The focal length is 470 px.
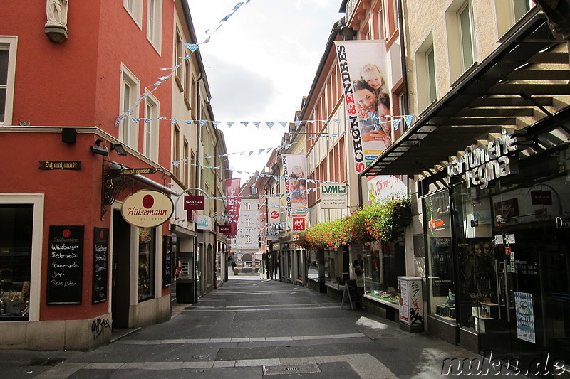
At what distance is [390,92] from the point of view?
46.2 feet

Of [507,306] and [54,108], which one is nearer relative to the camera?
[507,306]

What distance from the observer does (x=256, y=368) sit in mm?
7840

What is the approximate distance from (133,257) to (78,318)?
10.4 ft

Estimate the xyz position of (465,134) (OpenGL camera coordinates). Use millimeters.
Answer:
(3097, 941, -8125)

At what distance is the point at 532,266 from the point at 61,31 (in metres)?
9.55

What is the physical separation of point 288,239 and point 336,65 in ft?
64.0

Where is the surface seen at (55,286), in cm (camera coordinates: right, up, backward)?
(-435, -186, -901)

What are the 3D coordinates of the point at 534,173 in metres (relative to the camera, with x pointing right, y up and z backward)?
(3.66, 0.24, -6.96)

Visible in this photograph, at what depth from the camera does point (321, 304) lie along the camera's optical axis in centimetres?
1905

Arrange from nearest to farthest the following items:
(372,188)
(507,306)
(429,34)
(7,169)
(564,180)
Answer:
(564,180), (507,306), (7,169), (429,34), (372,188)

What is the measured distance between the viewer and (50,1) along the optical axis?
30.8 feet

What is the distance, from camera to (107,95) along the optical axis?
33.5ft

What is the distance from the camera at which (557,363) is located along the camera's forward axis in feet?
21.0

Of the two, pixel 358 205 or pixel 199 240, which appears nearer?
pixel 358 205

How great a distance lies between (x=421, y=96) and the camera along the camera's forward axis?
11.8 metres

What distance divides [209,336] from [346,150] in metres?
11.3

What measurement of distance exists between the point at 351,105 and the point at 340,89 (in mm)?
8713

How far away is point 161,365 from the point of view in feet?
26.8

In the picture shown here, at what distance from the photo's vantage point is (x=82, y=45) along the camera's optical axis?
9.73m

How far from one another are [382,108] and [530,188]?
7.41 metres

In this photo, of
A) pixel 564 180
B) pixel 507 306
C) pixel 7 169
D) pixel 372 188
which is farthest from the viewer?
pixel 372 188

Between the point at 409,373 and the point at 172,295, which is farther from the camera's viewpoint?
the point at 172,295
